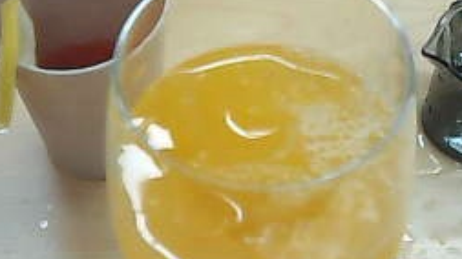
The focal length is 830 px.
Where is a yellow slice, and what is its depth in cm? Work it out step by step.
Position in the image: (19, 41)
Edge pixels: (4, 129), (21, 2)
Apparent size = √((21 − 4)² + (129 − 2)²) = 128 px
Physical size ≈ 4.8 cm
Distance from the camera = focal length × physical size / apparent size = 830 × 4.8 / 128 = 31.1 cm
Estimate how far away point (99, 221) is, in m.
0.372
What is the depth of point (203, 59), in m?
0.213
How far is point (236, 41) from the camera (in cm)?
21.7
